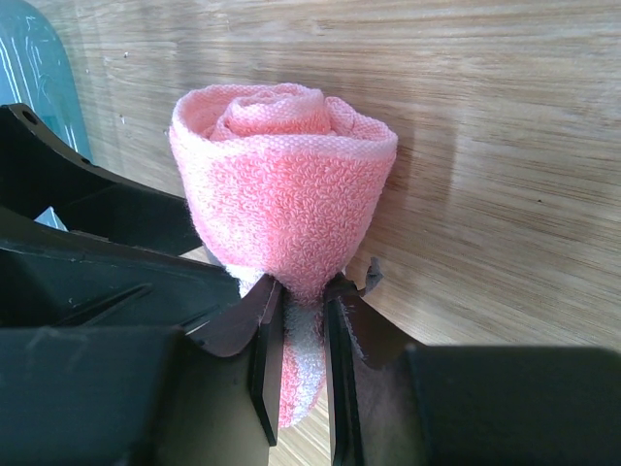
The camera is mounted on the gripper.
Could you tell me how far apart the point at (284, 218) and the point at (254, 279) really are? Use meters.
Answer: Somewhere around 0.029 metres.
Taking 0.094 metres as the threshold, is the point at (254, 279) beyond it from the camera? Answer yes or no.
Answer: Yes
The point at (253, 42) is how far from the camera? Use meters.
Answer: Depth: 0.163 metres.
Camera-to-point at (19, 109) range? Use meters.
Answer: Roughly 0.177 metres from the viewpoint.
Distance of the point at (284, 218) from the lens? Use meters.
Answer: The depth is 0.114 metres.
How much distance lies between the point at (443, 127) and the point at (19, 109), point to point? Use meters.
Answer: Around 0.190 metres, point to point.
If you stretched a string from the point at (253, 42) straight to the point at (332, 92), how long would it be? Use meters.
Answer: Just about 0.049 metres.
